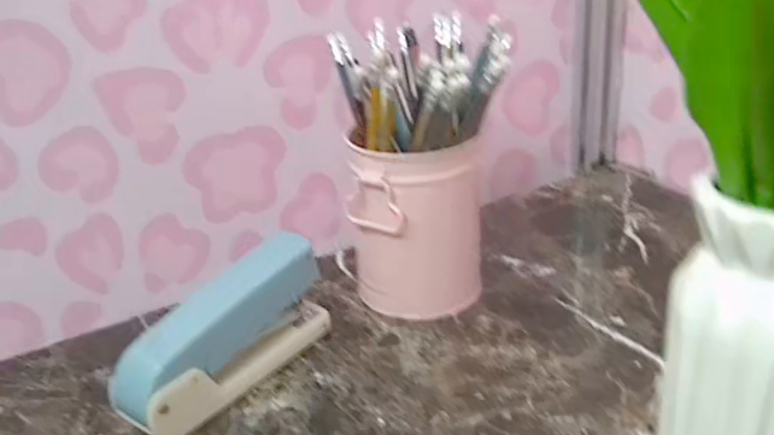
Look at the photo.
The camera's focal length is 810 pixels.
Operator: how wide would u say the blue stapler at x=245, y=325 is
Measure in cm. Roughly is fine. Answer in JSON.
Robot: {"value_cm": 7}
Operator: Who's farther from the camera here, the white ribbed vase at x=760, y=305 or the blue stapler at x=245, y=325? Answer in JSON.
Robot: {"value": "blue stapler"}
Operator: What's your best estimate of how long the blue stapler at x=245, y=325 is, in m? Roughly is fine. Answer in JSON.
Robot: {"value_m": 0.15}
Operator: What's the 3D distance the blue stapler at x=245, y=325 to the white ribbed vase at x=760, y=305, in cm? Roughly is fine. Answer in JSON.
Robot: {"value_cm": 31}
